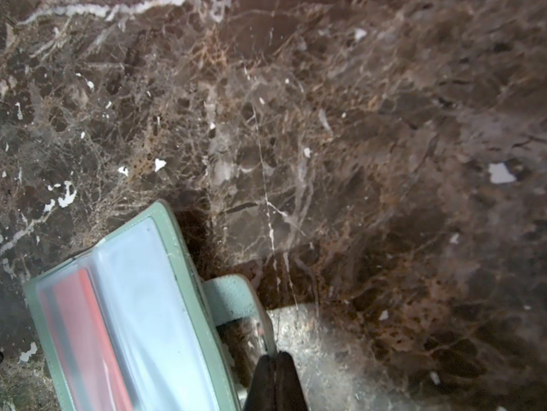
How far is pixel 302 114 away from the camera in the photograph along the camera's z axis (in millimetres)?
113

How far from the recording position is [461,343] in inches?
3.73

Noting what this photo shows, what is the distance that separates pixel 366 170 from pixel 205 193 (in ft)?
0.25

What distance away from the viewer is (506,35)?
8.6 cm

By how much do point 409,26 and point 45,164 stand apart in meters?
0.23

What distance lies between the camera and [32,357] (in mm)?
209

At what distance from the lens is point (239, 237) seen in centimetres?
12.8

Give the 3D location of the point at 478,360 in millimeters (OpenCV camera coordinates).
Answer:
(74, 52, 93)

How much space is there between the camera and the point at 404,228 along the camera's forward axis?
10.0 centimetres

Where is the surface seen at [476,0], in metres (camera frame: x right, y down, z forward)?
(0.066, -0.063, 0.089)

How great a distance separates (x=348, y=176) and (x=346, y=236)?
0.02 meters

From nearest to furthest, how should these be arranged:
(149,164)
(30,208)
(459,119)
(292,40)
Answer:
(459,119) < (292,40) < (149,164) < (30,208)

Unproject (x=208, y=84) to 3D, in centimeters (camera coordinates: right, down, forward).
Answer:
(-3.2, -5.5, 13.0)

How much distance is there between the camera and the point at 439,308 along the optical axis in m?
0.10

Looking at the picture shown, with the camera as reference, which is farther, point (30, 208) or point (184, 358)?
point (30, 208)

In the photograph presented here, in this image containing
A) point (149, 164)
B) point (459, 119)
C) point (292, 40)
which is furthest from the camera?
point (149, 164)

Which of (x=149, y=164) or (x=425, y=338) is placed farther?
(x=149, y=164)

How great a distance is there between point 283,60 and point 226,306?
0.353 feet

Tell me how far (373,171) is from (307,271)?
48 mm

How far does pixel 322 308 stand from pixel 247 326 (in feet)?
0.13

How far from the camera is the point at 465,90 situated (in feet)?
0.30

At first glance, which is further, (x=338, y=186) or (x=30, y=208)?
(x=30, y=208)

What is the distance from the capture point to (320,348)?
115 mm
